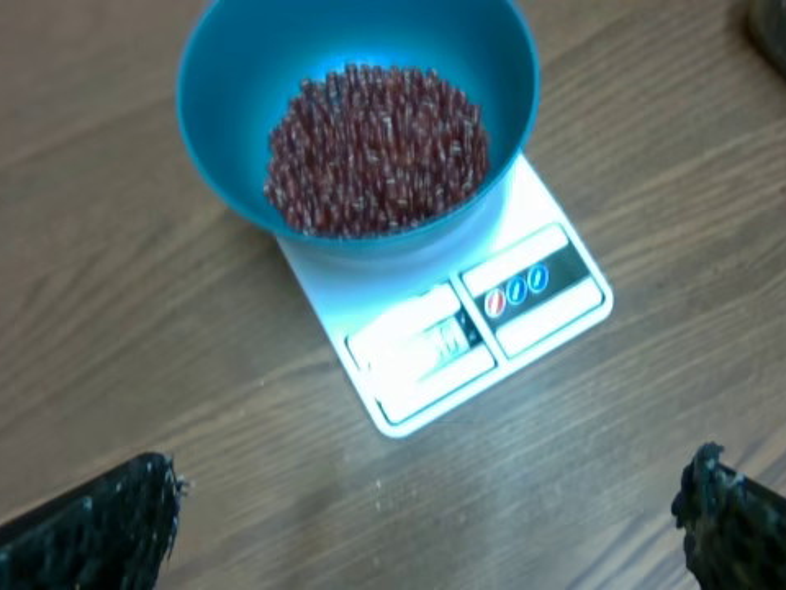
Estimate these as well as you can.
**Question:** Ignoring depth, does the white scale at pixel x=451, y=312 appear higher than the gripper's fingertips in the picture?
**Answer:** Yes.

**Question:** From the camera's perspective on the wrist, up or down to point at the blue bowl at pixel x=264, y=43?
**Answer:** Up.

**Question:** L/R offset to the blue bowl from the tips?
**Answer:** 9.2 centimeters to the left.

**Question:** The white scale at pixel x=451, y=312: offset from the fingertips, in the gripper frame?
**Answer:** 0.9 centimeters to the right, 6.7 centimeters down and 19.3 centimeters forward.

